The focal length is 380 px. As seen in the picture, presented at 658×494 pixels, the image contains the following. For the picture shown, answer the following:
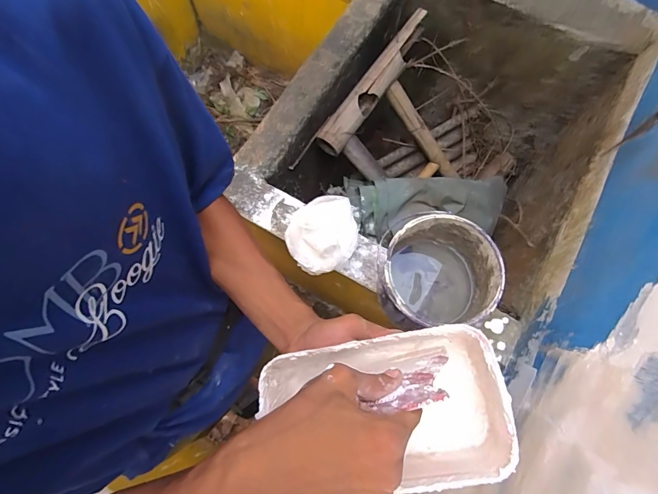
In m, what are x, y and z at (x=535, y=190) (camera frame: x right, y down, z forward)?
(0.737, -0.200, 1.346)

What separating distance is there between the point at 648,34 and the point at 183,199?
1.14 m

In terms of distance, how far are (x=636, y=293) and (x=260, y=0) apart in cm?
149.0

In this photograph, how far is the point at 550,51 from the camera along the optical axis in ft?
3.42

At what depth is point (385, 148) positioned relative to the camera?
153.3 centimetres

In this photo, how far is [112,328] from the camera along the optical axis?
0.975 feet

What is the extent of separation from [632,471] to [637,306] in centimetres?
20.8

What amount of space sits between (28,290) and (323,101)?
2.740 feet

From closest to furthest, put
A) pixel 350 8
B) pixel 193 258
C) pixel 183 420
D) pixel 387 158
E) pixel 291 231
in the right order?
pixel 193 258
pixel 183 420
pixel 291 231
pixel 350 8
pixel 387 158

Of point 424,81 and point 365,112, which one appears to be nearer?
point 365,112

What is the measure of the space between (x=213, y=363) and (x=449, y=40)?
1151 millimetres

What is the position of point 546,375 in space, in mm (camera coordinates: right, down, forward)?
(335, 197, 581)

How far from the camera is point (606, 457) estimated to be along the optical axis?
38.8cm

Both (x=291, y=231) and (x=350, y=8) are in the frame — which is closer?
(x=291, y=231)

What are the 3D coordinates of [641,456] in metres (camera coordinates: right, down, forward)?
(0.294, 0.197, 0.355)

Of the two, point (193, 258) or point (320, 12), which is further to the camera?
point (320, 12)

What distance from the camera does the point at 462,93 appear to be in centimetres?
131.6

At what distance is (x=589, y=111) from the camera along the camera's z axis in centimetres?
115.1

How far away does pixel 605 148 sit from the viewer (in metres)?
0.84

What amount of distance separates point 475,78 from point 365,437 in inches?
50.40

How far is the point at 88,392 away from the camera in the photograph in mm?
294

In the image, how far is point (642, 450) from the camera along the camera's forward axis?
35.6cm

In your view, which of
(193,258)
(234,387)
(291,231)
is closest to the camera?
(193,258)
